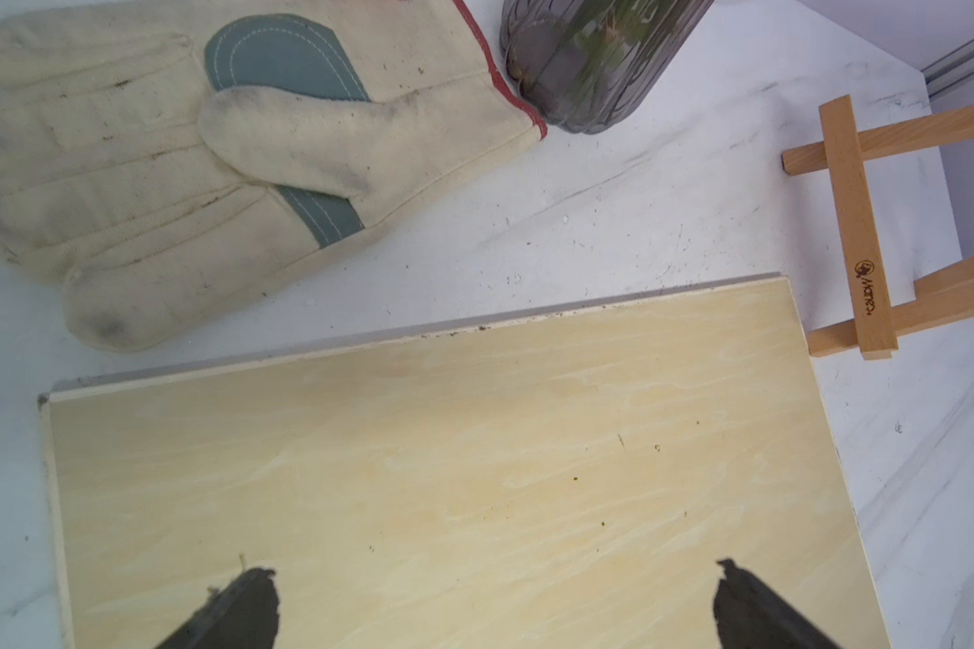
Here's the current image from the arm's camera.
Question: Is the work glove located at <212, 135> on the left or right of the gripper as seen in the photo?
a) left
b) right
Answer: a

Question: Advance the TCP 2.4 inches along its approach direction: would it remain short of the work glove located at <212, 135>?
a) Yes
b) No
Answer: a

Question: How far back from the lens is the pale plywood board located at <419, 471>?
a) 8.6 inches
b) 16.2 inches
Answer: a

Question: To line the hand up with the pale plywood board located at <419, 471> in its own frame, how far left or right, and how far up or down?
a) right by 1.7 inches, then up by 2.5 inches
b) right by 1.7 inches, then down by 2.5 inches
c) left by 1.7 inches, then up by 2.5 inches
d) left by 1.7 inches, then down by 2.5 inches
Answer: d

